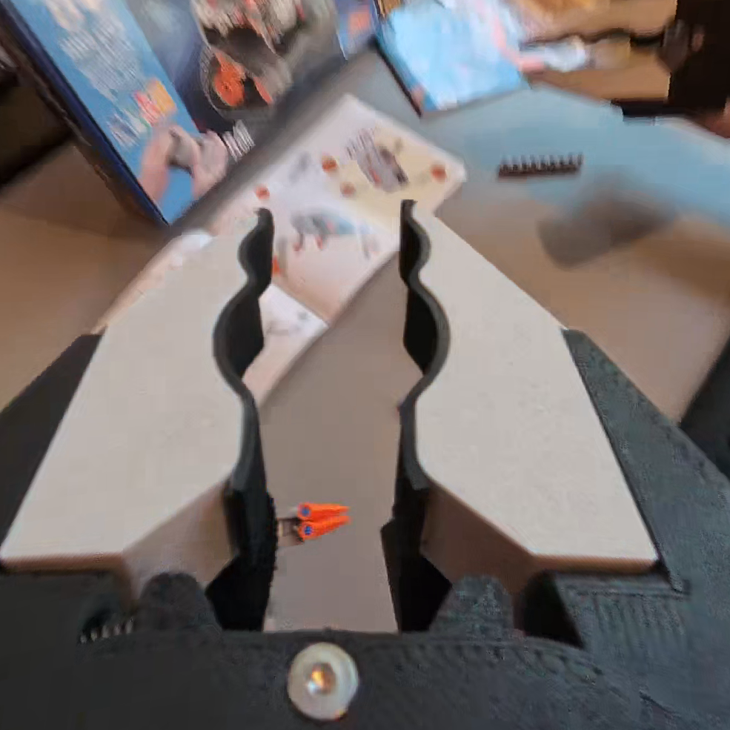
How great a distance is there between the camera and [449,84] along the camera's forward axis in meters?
0.514

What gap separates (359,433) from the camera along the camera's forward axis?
1.350 feet

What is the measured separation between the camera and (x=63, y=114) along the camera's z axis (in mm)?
356

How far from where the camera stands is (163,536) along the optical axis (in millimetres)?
69

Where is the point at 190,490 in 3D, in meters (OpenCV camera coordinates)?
(-0.021, 0.014, 0.073)

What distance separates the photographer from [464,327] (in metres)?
0.096

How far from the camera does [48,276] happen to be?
1.418 ft

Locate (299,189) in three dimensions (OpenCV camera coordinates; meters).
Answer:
(-0.054, -0.144, 0.466)

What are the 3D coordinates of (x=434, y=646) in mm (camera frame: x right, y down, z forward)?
(6, 24, 58)

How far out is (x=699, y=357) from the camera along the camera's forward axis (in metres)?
0.446

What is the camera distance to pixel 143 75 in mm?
361

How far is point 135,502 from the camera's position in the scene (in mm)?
71
